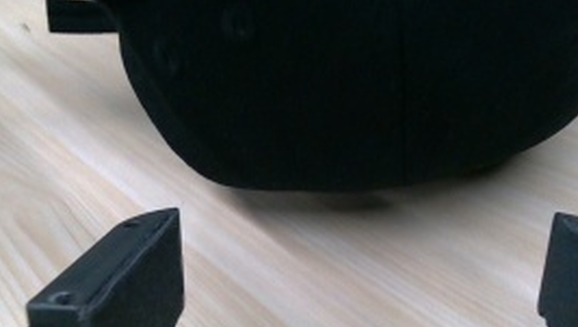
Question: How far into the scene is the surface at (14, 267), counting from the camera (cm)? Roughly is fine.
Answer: The surface at (14, 267) sits about 19 centimeters away.

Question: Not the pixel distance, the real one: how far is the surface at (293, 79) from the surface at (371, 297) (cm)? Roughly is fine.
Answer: Roughly 8 centimeters in a straight line.

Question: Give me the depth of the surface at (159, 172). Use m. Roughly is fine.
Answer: Roughly 0.22 meters.

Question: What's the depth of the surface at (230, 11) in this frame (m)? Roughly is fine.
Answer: Close to 0.12 meters.

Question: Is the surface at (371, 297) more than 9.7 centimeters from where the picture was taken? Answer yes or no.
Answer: Yes

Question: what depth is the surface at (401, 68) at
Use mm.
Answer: About 129 millimeters.

